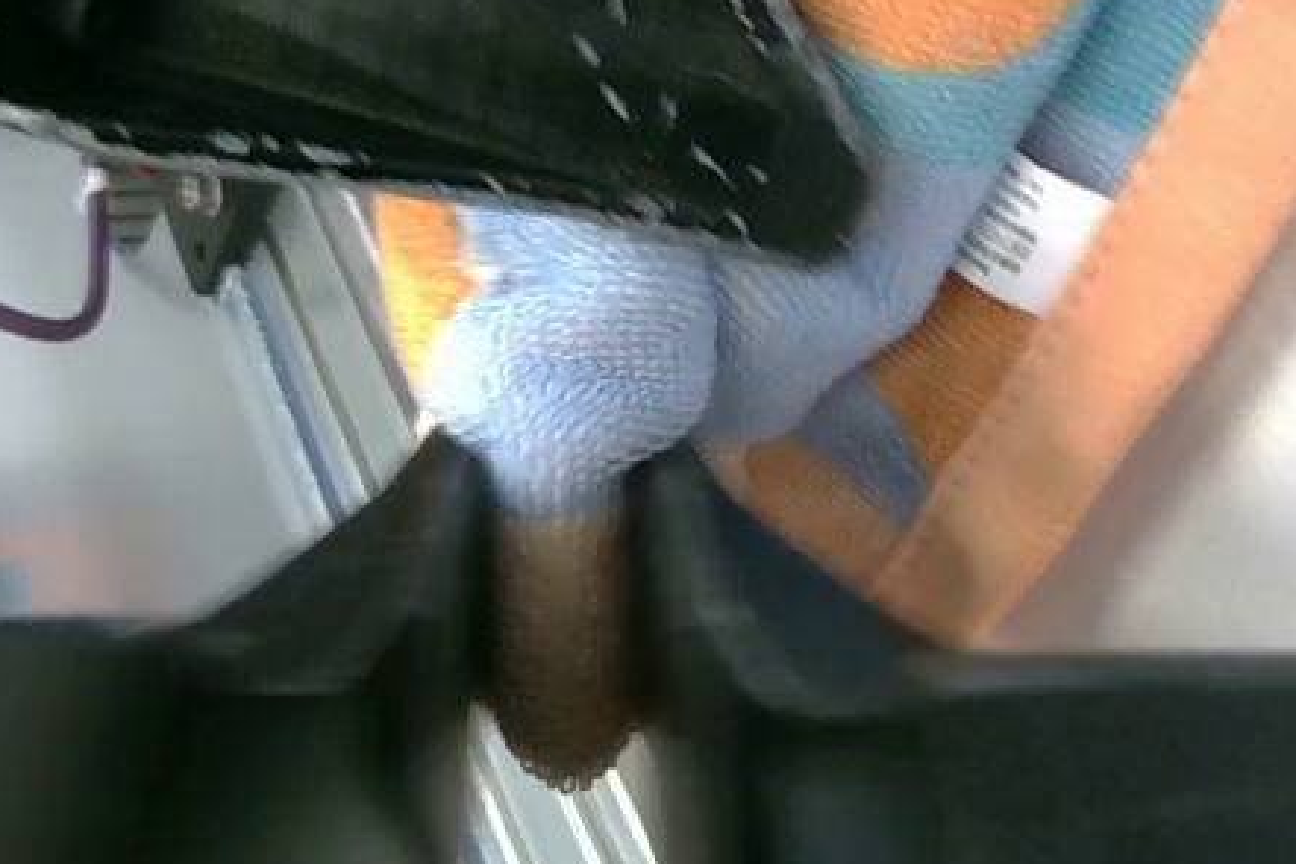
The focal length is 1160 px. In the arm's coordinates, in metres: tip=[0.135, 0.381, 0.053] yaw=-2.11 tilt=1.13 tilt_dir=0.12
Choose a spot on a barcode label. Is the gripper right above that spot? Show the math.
Barcode label: pixel (1030, 236)
Where the gripper would land: (785, 397)
Error right in the image ~ 0.052 m
Error up in the image ~ 0.025 m
Image right, in the arm's axes = (cos(yaw), sin(yaw)) = (cos(-2.11), sin(-2.11)) = (-0.513, -0.858)
Image up, in the arm's axes = (-sin(yaw), cos(yaw)) = (0.858, -0.513)
Move = error right * image right + error up * image up = 0.052 * (-0.513, -0.858) + 0.025 * (0.858, -0.513) = (-0.005, -0.057) m
Target = tip + move = (0.135, 0.381) + (-0.005, -0.057) = (0.130, 0.324) m
Distance to move = sqrt((-0.005)**2 + (-0.057)**2) = 0.057 m
Lined up (within 0.02 m)? 0.057 >= 0.02, so no
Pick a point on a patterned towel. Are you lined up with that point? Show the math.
Patterned towel: pixel (1109, 22)
Where the gripper would land: (785, 397)
Error right in the image ~ 0.060 m
Error up in the image ~ 0.046 m
Image right, in the arm's axes = (cos(yaw), sin(yaw)) = (cos(-2.11), sin(-2.11)) = (-0.513, -0.858)
Image up, in the arm's axes = (-sin(yaw), cos(yaw)) = (0.858, -0.513)
Move = error right * image right + error up * image up = 0.060 * (-0.513, -0.858) + 0.046 * (0.858, -0.513) = (0.009, -0.075) m
Target = tip + move = (0.135, 0.381) + (0.009, -0.075) = (0.144, 0.306) m
Distance to move = sqrt(0.009**2 + (-0.075)**2) = 0.076 m
Lined up (within 0.02 m)? 0.076 >= 0.02, so no
